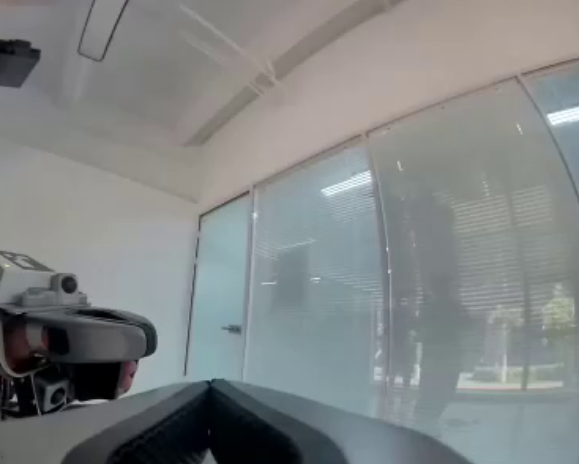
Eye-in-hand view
- ok so point (169, 344) and point (420, 325), which one is further away from the camera in this shot
A. point (169, 344)
B. point (420, 325)
- A.
- Find the distance between point (261, 161) and the camera.
A. 1.06 meters
B. 4.54 meters
C. 2.20 meters
- C.
- Say the depth of point (216, 116).
A. 10.90 meters
B. 2.68 meters
C. 5.40 meters
D. 1.33 meters
- B.
- If I'm looking through this camera, how far away is point (51, 114)?
A. 3.35 meters
B. 7.10 meters
C. 15.04 meters
D. 1.58 meters
- D.
